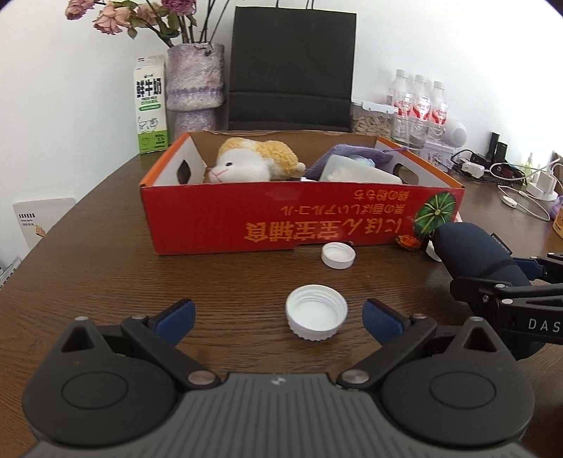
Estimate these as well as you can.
Would the milk carton at (151, 128) sit on the right once the photo is rotated through 180 degrees?
A: yes B: no

A

Would cropping away the right half of the photo leave the milk carton at (151, 128) in it?
A: no B: yes

B

Does the white cap at (315, 309) fail to be farther from the lens than the plush sheep at (243, 159)?
A: no B: yes

B

